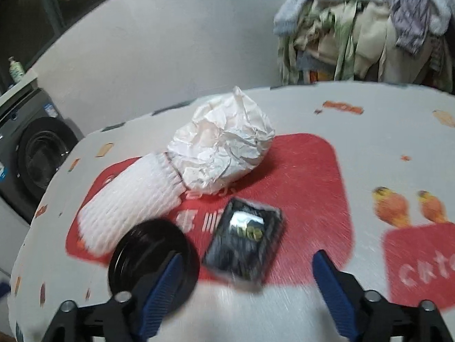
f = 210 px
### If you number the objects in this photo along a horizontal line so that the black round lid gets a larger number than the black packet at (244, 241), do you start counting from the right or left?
right

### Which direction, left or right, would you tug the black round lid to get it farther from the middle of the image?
left

